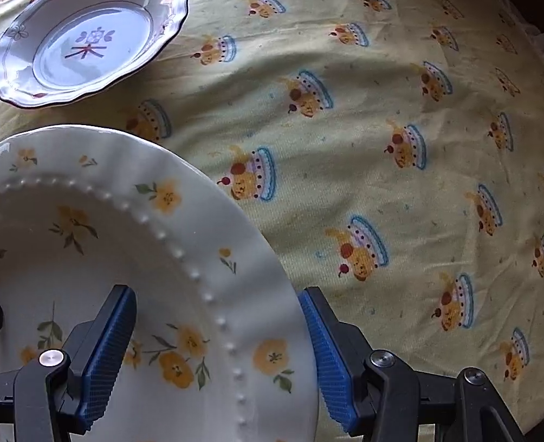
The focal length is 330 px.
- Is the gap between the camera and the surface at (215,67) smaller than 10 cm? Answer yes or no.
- no
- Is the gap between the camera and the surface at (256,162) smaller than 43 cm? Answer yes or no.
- yes
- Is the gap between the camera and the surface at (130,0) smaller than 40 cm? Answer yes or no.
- yes
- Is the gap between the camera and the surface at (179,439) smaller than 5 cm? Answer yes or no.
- no
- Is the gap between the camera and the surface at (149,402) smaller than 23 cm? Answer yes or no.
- yes
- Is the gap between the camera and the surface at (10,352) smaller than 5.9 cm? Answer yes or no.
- no
